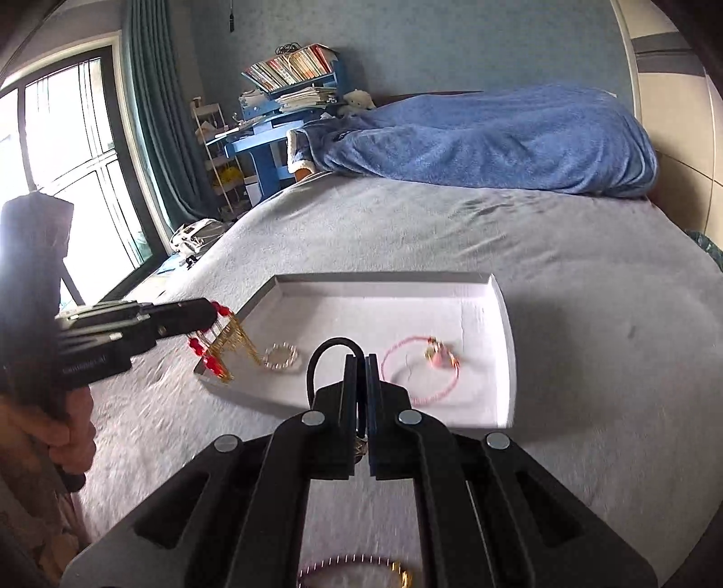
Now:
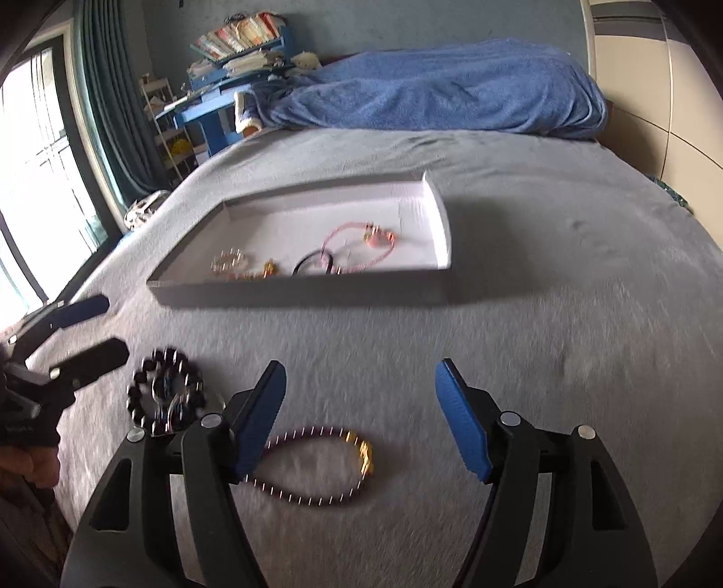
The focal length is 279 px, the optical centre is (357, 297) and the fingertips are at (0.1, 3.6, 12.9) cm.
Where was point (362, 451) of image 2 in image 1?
[403, 579]
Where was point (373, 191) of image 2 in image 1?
[436, 289]
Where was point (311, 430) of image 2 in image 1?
[361, 557]
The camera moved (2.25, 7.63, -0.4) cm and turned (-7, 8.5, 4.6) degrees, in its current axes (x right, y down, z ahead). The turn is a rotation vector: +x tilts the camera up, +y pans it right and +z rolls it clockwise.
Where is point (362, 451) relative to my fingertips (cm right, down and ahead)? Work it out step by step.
Match in image 1: (403, 579)
Lens distortion: too large to triangulate
Depth by eye ≈ 13.1 cm
Right of the camera ≈ 0.2 cm
Down from the camera ≈ 8.2 cm
From the fingertips = (right, down, depth) − fingertips = (0.2, 8.2, 13.1) − (0.1, 3.6, 12.9) = (0.1, 4.6, 0.2) cm
Between the fingers? no
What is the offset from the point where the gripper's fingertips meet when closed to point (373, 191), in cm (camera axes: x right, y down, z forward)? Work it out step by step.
Match in image 1: (436, 289)
Lens distortion: too large to triangulate
Depth by eye ≈ 32.9 cm
Right of the camera ≈ 2.0 cm
Down from the camera ≈ -13.1 cm
From the fingertips = (right, down, depth) − fingertips = (2.0, -13.1, 32.9) − (0.1, 3.6, 12.9) = (1.9, -16.7, 20.0) cm
Between the fingers? no
